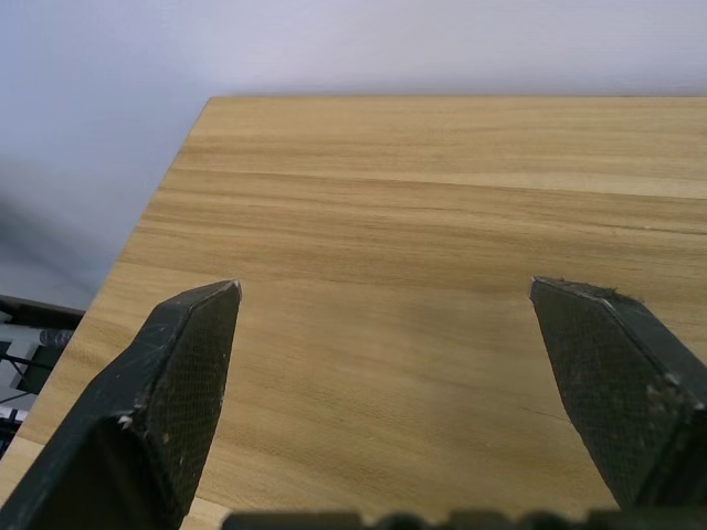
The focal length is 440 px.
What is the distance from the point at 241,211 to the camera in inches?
9.09

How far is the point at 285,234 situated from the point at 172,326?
0.143m

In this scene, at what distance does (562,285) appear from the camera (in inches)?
3.80

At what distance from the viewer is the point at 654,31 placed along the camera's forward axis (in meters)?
0.174

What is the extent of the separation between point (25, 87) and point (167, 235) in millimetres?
180

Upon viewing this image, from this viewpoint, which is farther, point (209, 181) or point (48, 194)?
point (48, 194)

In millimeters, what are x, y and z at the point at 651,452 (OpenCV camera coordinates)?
(45, 29, 65)

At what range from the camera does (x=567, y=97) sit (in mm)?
212

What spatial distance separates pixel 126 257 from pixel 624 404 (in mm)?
241

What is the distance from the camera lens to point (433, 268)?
17.8 cm

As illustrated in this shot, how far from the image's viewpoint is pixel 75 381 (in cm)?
19.6

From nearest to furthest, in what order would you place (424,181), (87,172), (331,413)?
(331,413)
(424,181)
(87,172)

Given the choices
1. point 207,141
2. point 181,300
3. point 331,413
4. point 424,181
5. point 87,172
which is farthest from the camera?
point 87,172

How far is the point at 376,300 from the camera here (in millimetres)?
177

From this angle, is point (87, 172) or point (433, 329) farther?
point (87, 172)

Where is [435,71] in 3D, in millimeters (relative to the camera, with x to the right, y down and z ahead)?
(40, -93, 213)

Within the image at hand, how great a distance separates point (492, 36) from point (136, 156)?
0.898 ft

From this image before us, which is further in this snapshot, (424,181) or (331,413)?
(424,181)

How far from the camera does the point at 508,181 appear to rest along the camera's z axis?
19.3cm

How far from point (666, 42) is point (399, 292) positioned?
148 mm

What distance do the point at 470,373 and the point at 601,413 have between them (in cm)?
7.4

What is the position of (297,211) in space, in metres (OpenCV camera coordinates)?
(-0.028, -0.025, 0.219)

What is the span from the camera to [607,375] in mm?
74
